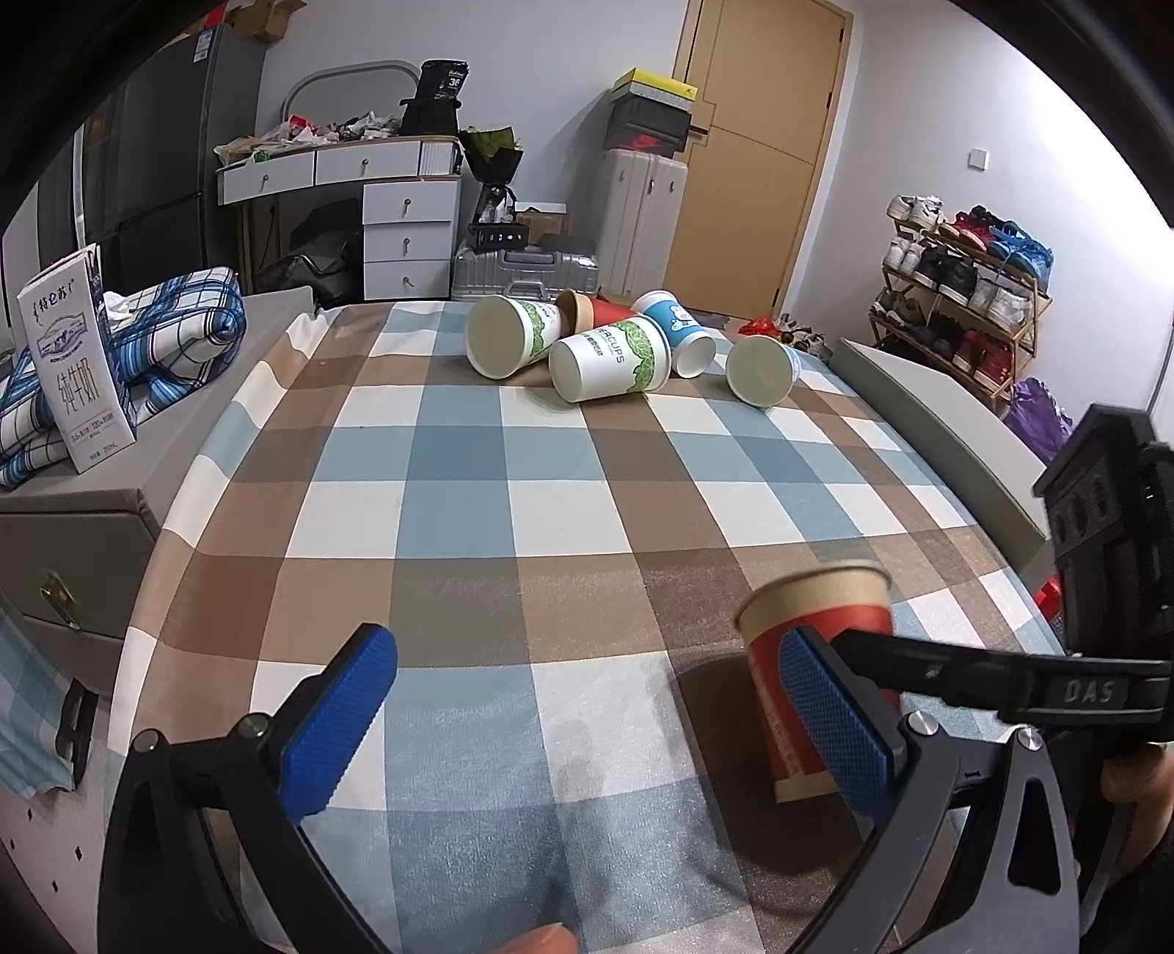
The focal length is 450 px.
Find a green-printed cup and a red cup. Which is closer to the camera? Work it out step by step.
Green-printed cup: pixel (625, 356), depth ≈ 33.5 cm
Red cup: pixel (833, 597), depth ≈ 14.4 cm
Comparison: 14.4 < 33.5
Answer: red cup
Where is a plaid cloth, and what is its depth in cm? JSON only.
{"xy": [556, 564], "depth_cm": 22.9}
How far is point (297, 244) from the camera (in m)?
1.41
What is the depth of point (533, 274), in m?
1.28
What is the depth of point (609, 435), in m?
0.33
